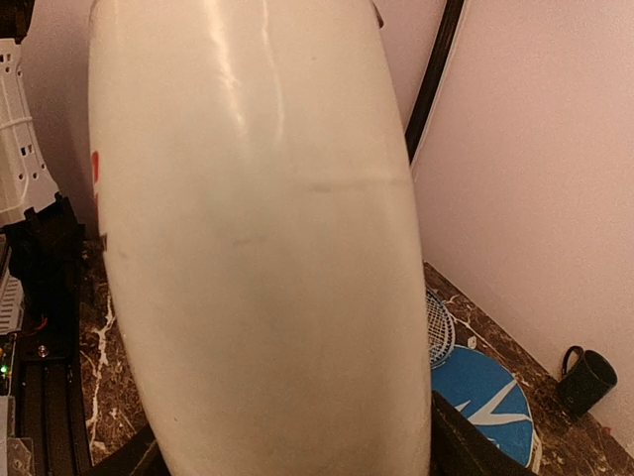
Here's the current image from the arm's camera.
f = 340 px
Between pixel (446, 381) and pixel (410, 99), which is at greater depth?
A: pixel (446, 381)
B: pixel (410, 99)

B

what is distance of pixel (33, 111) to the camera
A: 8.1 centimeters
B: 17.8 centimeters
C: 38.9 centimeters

C

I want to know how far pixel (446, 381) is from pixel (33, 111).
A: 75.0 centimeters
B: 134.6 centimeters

A

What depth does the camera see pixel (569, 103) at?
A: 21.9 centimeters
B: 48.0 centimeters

B

